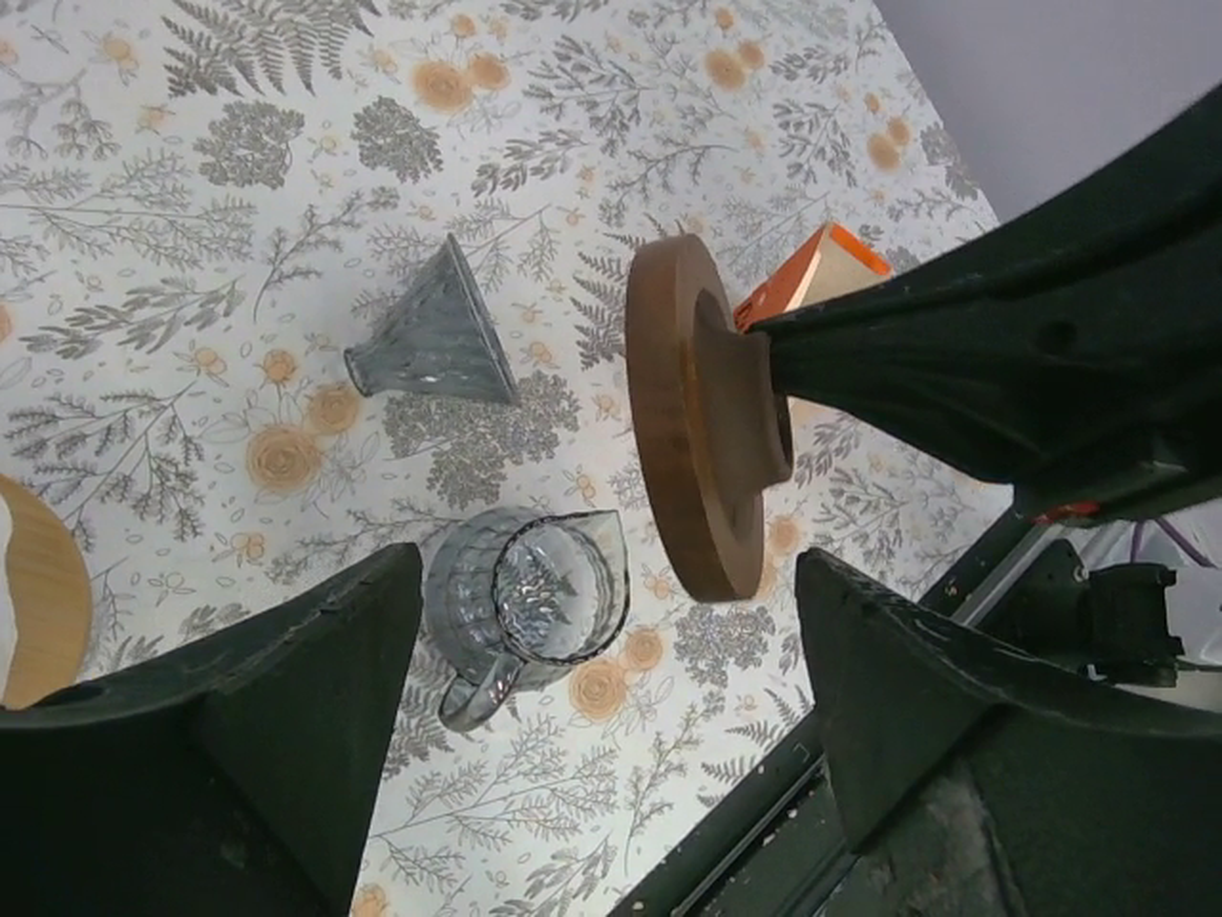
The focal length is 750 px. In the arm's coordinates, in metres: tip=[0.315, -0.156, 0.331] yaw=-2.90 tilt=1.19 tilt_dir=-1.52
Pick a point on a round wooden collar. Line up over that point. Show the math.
Round wooden collar: pixel (711, 421)
Where the gripper would land: (374, 635)
Error right in the picture ≈ 0.027 m
Error up in the picture ≈ 0.034 m
Picture right, in the arm's axes = (cos(yaw), sin(yaw)) = (cos(-2.90), sin(-2.90)) = (-0.971, -0.239)
Picture up, in the arm's axes = (-sin(yaw), cos(yaw)) = (0.239, -0.971)
Move = error right × picture right + error up × picture up = 0.027 × (-0.971, -0.239) + 0.034 × (0.239, -0.971) = (-0.018, -0.039) m
Goal = tip + move = (0.315, -0.156) + (-0.018, -0.039) = (0.297, -0.195) m
Distance to move = √((-0.018)² + (-0.039)²) = 0.043 m
Lined up to begin with (within 0.02 m)? 0.043 ≥ 0.02, so no
